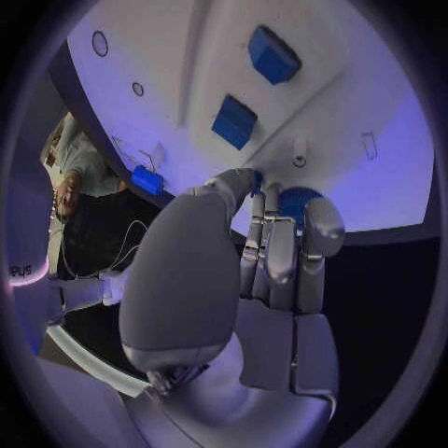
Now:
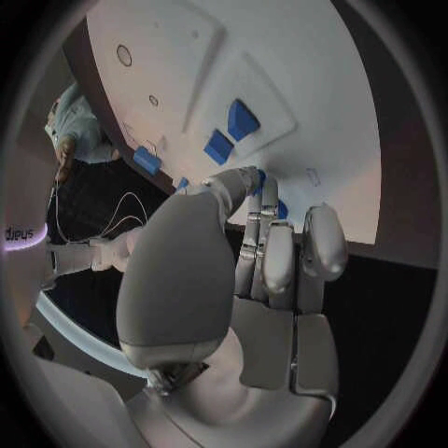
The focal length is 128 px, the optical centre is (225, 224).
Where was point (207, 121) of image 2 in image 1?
[213, 89]
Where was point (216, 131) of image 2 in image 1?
[227, 97]
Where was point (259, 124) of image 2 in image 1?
[299, 62]
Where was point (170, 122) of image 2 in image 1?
[162, 114]
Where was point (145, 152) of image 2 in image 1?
[143, 171]
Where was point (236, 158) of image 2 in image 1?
[259, 137]
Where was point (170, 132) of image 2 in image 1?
[165, 131]
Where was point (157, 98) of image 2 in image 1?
[141, 84]
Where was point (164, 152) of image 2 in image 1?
[164, 165]
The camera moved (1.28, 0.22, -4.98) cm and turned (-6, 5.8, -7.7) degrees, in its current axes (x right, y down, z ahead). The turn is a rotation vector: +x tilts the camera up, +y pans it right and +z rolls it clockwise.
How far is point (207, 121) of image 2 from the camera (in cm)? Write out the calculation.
In image 1: (213, 89)
Lens distortion: too large to triangulate
Estimated depth ≈ 10.4 cm
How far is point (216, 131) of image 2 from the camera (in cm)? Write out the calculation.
In image 1: (227, 97)
Lens distortion: too large to triangulate
Estimated depth ≈ 10.4 cm
